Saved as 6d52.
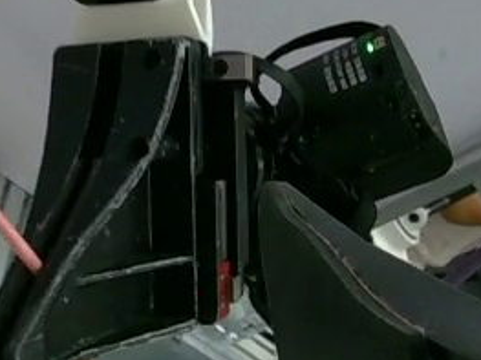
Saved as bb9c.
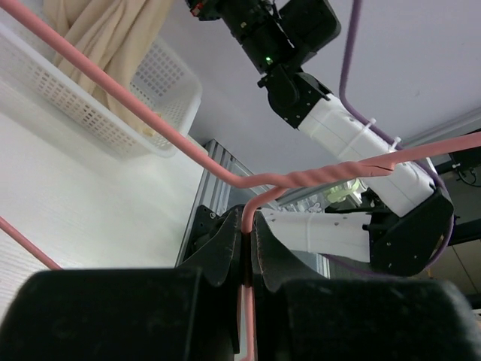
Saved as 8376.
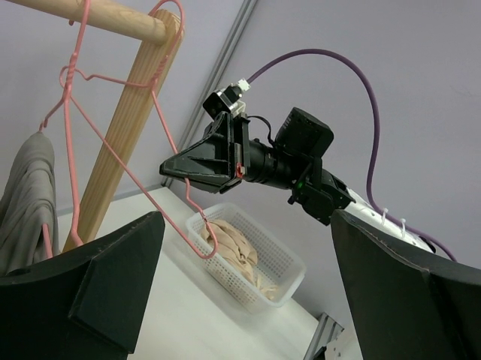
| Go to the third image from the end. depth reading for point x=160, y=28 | 263 millimeters. |
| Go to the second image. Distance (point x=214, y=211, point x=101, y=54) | 378 millimeters. |
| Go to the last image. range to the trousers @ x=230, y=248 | 879 millimeters. |
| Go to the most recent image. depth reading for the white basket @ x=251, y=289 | 739 millimeters. |
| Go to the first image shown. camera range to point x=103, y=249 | 226 millimeters. |
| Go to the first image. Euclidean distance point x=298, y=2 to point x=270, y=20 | 31 millimeters. |
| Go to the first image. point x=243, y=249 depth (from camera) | 267 millimeters. |
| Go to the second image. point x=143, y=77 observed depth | 630 millimeters. |
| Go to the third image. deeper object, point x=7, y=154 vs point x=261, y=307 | Point x=261, y=307. |
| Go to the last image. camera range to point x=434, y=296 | 66 millimeters. |
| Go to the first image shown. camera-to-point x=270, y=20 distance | 652 millimeters. |
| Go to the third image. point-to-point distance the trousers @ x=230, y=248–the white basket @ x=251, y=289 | 170 millimeters. |
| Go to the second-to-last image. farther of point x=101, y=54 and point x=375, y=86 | Point x=375, y=86. |
